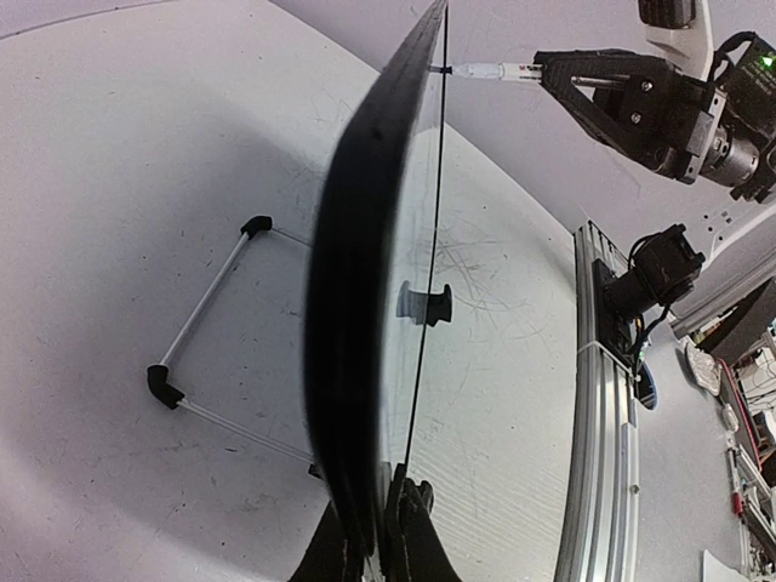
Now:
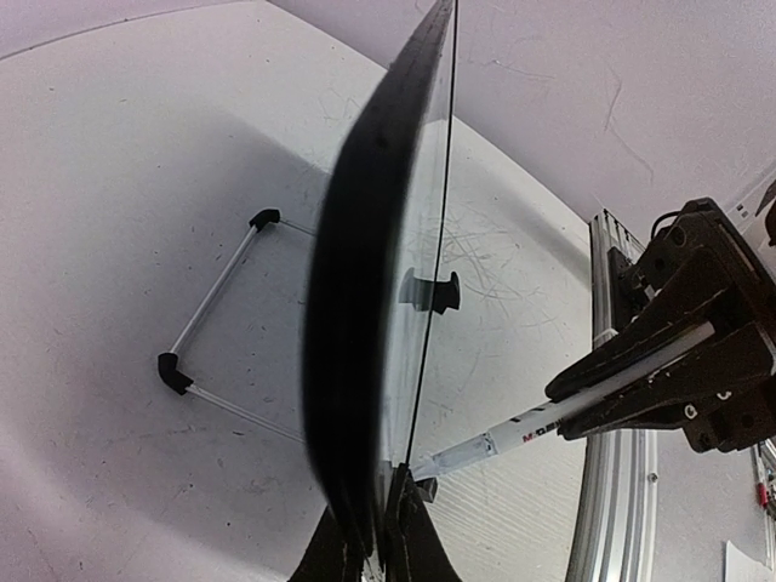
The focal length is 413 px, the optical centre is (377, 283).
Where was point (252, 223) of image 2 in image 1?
[244, 230]
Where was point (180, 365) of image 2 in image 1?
[170, 378]
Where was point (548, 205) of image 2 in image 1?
[535, 215]
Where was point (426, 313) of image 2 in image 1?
[420, 327]
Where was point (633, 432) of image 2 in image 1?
[616, 444]
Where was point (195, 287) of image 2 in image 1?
[185, 295]
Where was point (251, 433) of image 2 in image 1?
[244, 449]
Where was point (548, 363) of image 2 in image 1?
[534, 375]
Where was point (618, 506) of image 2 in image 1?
[602, 517]
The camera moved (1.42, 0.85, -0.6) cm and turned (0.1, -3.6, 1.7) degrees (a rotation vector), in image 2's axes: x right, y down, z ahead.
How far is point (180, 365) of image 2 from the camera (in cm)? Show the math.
Match in image 1: (170, 378)
Lens distortion: too large to triangulate
Estimated depth ≈ 21.7 cm
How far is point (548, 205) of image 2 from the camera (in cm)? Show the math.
Match in image 1: (535, 215)
Lens distortion: too large to triangulate
Estimated depth ≈ 60.1 cm
